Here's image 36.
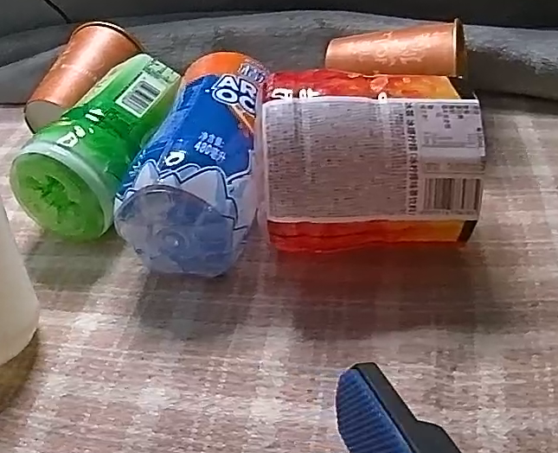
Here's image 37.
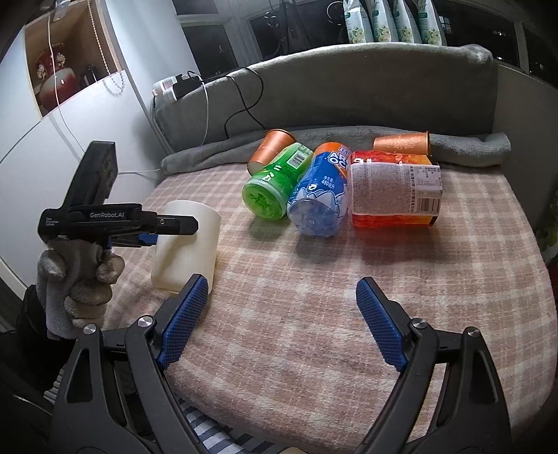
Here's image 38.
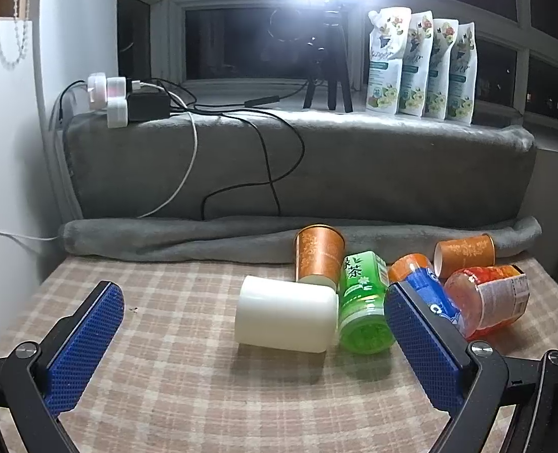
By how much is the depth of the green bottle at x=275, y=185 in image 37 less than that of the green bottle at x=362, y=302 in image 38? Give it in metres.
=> 0.041 metres
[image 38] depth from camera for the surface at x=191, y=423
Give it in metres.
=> 0.234 metres
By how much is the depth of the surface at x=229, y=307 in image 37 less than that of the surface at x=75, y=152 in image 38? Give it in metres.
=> 0.201 metres
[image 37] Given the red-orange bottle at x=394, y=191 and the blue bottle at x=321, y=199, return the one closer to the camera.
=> the red-orange bottle
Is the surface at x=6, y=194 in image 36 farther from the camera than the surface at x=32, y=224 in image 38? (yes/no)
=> no
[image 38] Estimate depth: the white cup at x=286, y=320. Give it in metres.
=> 0.291 metres
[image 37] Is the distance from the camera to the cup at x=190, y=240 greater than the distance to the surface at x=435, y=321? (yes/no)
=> yes
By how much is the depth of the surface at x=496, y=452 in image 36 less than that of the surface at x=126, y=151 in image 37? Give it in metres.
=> 0.320 metres
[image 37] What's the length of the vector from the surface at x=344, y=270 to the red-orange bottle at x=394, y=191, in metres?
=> 0.093 metres
